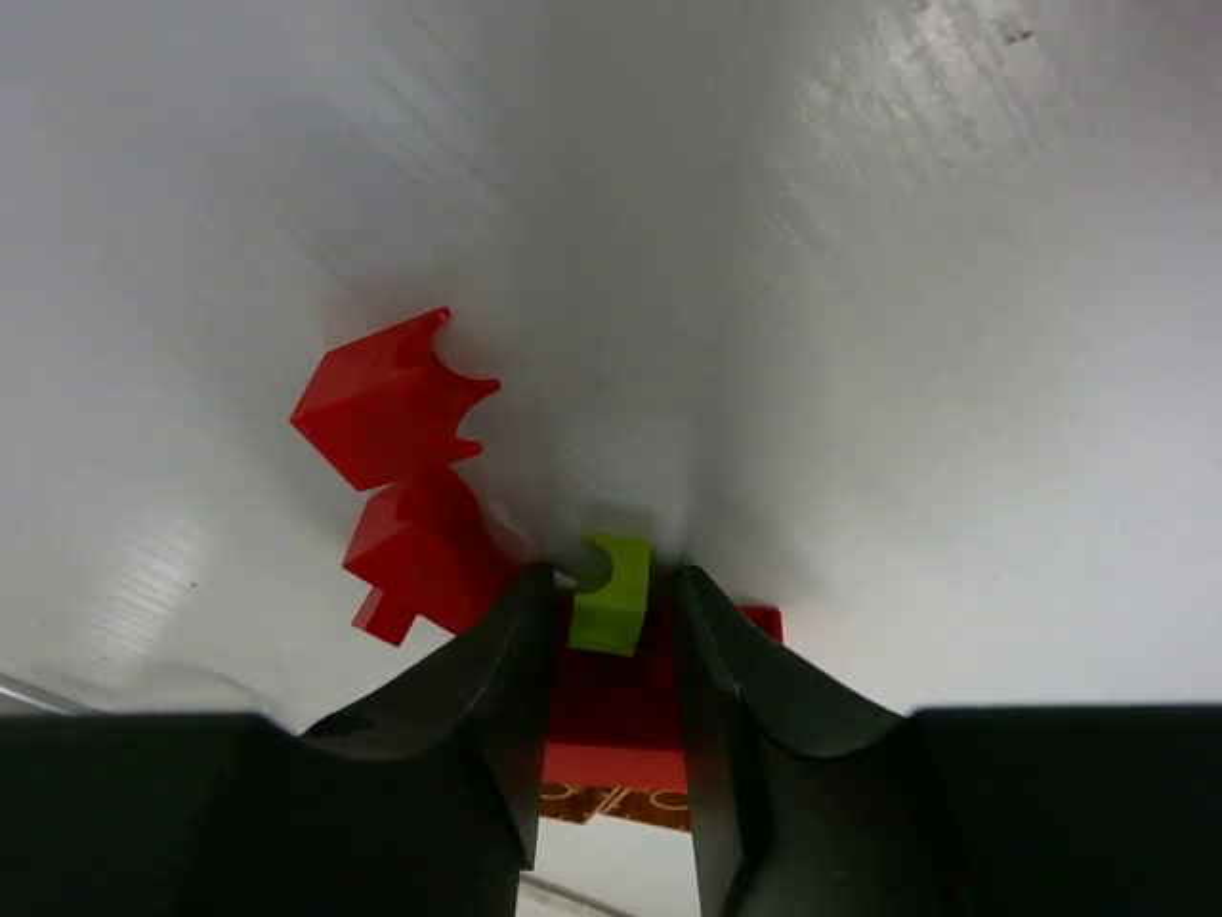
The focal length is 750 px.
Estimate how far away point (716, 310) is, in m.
0.10
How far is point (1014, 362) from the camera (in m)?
0.11
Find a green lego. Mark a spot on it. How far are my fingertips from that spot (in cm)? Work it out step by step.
Where the fingertips would meet: at (610, 577), depth ≈ 14.9 cm
Green lego: at (611, 597), depth ≈ 13.1 cm
Forward = object depth − fingertip depth = 13.1 − 14.9 = -1.8 cm
Right of the fingertips ≈ 0.1 cm
Down from the fingertips ≈ 0.1 cm
Total distance = √(forward² + right² + down²) = √((-1.8)² + 0.1² + 0.1²) = 1.8 cm
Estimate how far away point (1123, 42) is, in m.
0.08
